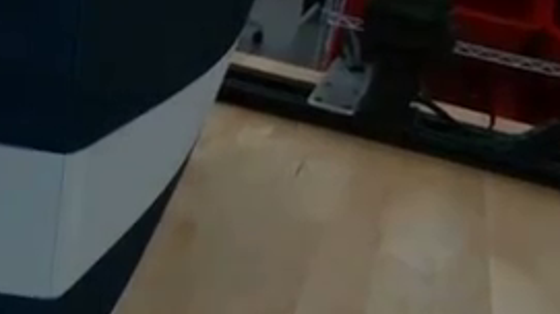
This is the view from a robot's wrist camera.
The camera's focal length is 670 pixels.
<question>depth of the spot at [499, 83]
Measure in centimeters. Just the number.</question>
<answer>202.7</answer>
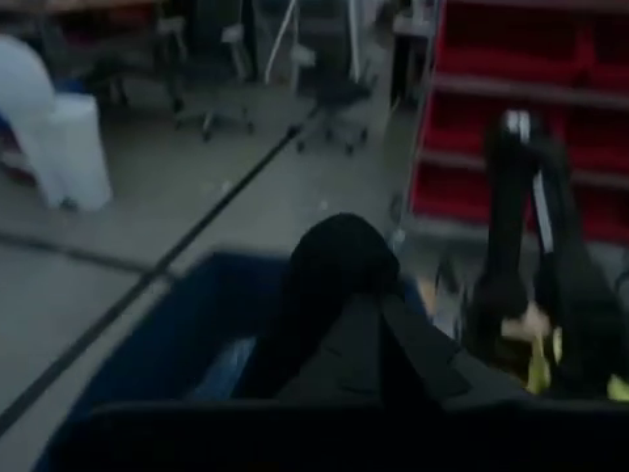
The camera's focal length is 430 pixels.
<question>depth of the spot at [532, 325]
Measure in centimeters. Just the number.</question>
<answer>61.3</answer>
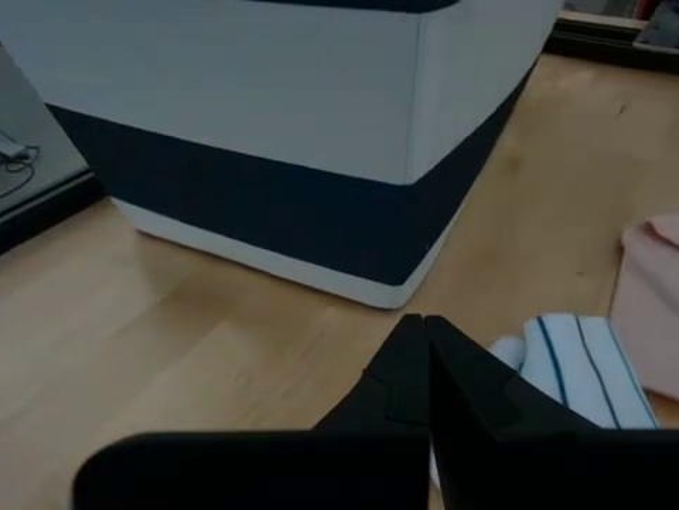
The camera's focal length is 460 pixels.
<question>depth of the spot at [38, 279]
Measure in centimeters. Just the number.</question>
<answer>30.3</answer>
